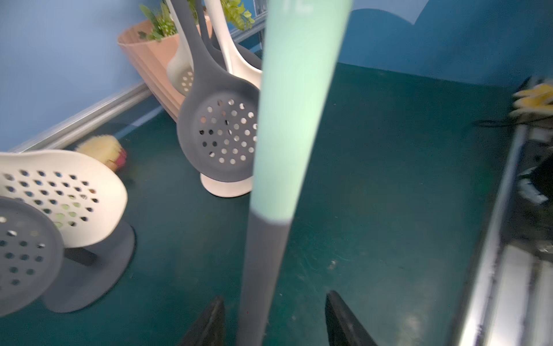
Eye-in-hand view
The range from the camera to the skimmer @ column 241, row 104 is 205 millimetres.
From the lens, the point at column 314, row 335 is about 214 millimetres away.
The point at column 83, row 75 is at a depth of 417 millimetres.
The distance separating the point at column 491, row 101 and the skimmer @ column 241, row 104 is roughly 531 millimetres.
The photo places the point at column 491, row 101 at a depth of 400 millimetres.
